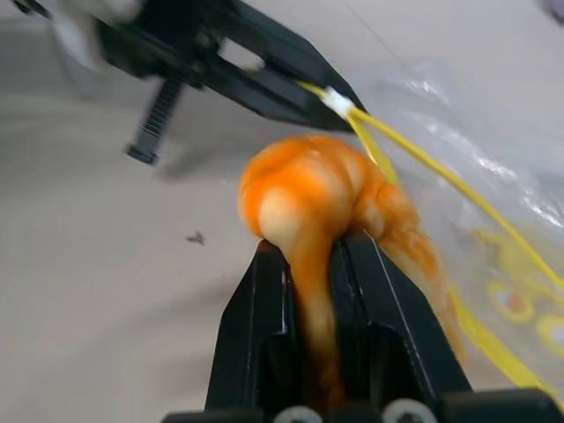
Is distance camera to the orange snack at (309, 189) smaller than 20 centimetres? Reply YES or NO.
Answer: YES
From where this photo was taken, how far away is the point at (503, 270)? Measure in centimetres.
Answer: 18.2 centimetres
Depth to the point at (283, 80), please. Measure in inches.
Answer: 5.7 inches
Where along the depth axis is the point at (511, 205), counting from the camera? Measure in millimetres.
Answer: 203 millimetres
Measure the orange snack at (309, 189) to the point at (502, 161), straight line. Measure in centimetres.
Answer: 20.2 centimetres
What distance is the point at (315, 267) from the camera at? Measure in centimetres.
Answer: 7.1 centimetres
